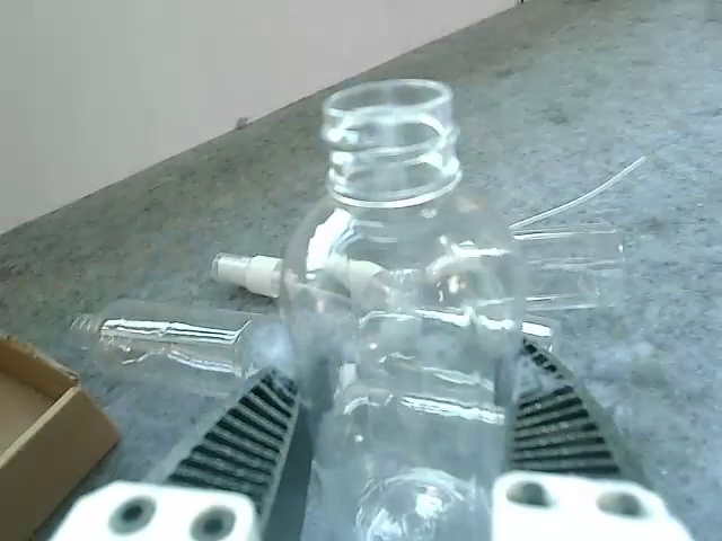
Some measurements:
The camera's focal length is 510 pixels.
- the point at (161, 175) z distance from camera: 43.1 cm
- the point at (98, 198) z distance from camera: 41.9 cm
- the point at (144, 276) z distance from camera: 33.4 cm
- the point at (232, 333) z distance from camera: 28.4 cm
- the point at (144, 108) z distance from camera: 42.5 cm
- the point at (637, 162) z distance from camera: 34.3 cm
